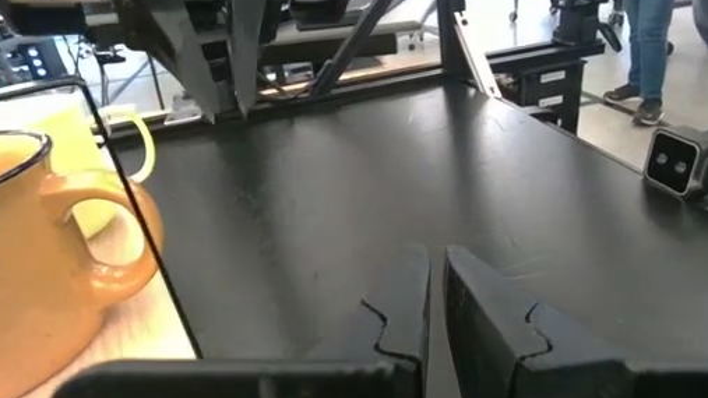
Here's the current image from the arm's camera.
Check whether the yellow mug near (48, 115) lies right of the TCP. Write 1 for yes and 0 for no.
0

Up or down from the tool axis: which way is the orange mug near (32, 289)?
You'd move down.

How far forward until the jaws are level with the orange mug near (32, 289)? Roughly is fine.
7 cm along the approach axis.

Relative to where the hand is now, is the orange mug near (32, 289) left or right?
Easy: left.

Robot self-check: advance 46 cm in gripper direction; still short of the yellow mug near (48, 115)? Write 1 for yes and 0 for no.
0

